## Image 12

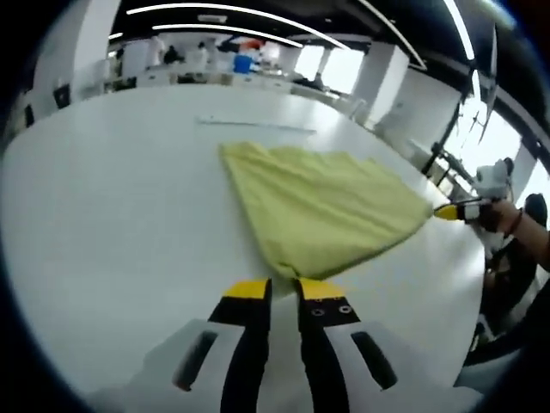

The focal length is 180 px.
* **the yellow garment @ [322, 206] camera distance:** 19.9 cm
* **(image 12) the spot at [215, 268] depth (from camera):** 12.3 cm
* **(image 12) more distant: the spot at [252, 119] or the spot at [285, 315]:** The spot at [252, 119]
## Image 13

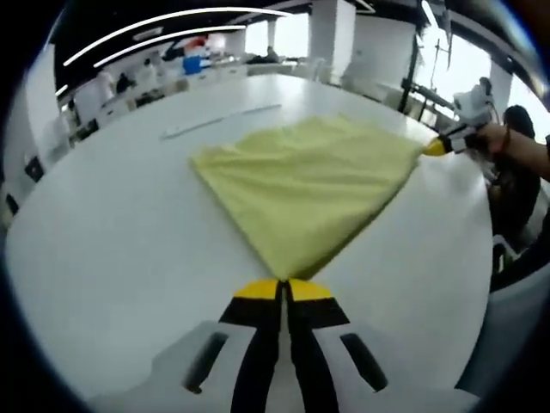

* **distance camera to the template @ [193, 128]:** 32.5 cm
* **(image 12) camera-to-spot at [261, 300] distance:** 8.3 cm
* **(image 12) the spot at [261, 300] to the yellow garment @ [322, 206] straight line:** 13.6 cm
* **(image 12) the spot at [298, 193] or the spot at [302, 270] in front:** The spot at [302, 270]
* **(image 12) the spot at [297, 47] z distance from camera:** 445.7 cm
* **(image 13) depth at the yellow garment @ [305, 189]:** 19.3 cm
